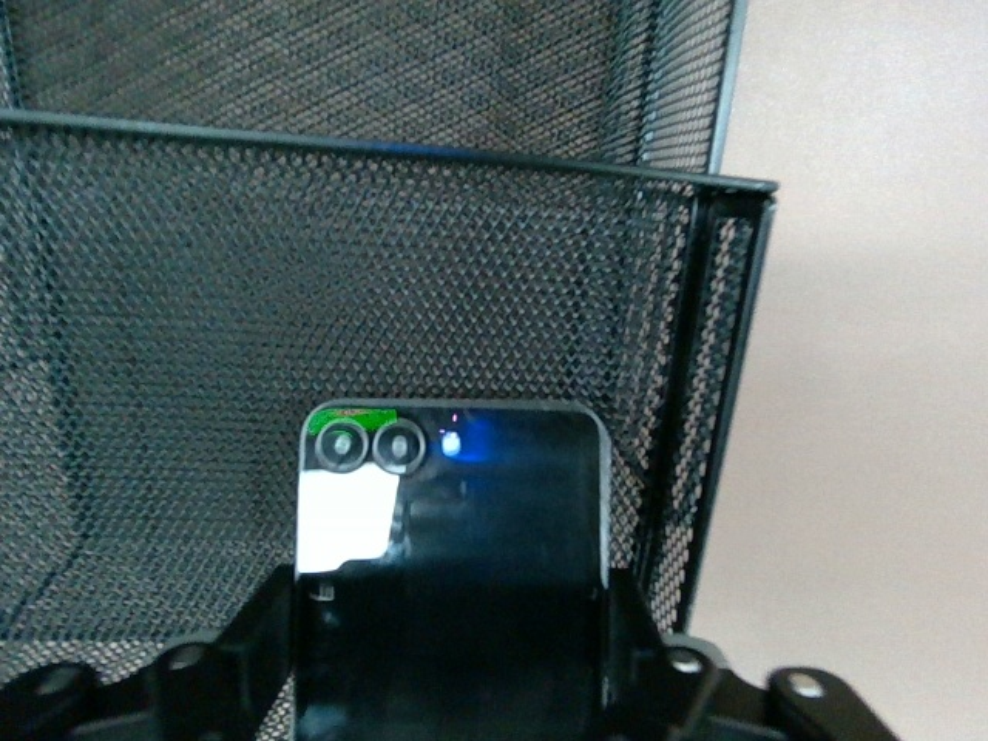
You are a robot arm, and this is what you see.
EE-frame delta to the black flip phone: left 0.0 in / up 0.8 in / back 0.7 in
